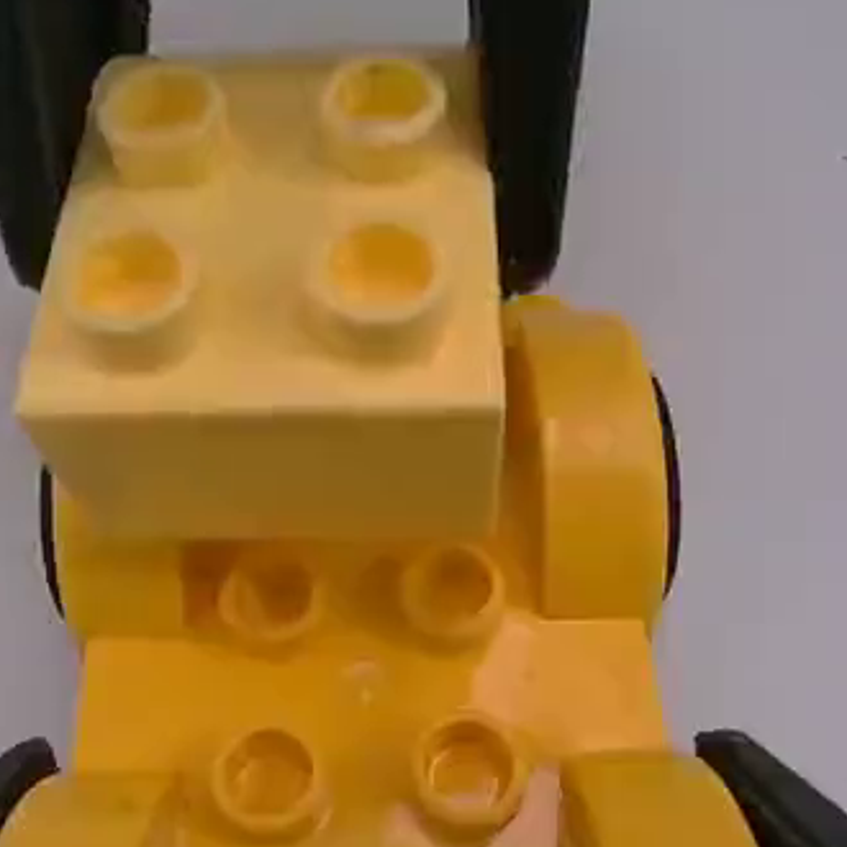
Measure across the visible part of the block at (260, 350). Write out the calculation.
Physical size: about 3.9 cm
Edge pixels: (260, 60), (260, 537)
Size in the image = 537 - 60 = 477 px
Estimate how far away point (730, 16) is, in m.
0.186
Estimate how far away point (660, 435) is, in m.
0.094
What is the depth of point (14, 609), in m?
0.117
